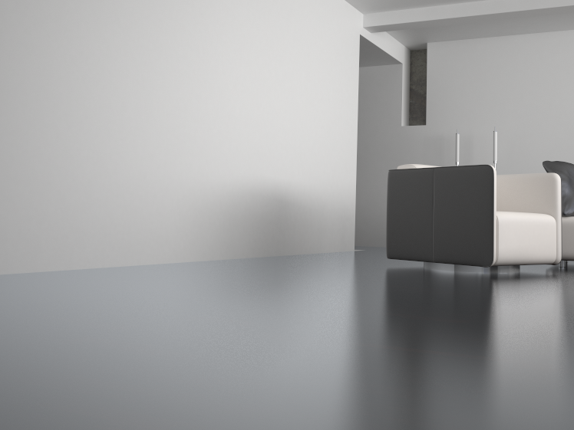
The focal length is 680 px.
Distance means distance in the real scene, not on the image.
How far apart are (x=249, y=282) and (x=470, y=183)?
1.67 m

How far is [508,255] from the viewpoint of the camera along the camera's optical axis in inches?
159

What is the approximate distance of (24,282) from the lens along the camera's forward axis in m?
2.89

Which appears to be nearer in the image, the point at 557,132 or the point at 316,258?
the point at 316,258

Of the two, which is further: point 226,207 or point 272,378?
point 226,207

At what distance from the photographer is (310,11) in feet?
19.4

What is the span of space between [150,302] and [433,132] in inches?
243

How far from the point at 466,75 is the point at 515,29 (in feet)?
2.54

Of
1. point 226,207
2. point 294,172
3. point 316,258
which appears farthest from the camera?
point 294,172

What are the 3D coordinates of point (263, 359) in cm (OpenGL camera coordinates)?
(-5, -30, -143)

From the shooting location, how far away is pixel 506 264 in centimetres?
407

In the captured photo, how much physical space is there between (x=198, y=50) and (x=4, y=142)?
5.41ft

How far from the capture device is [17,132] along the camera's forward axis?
3248 mm

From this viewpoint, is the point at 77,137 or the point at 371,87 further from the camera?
the point at 371,87

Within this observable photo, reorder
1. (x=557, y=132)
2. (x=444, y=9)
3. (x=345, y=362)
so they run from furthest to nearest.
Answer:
1. (x=557, y=132)
2. (x=444, y=9)
3. (x=345, y=362)

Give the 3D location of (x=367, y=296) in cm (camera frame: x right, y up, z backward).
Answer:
(32, -32, -269)

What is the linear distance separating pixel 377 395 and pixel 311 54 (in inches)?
201

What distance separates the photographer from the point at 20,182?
10.8 feet

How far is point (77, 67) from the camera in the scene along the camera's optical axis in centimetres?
355

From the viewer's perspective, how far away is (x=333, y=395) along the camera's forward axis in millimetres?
1148

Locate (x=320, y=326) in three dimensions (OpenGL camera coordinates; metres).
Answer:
(0.09, -0.30, -1.88)

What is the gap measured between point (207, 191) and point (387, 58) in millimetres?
4117

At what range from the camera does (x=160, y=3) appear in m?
4.11
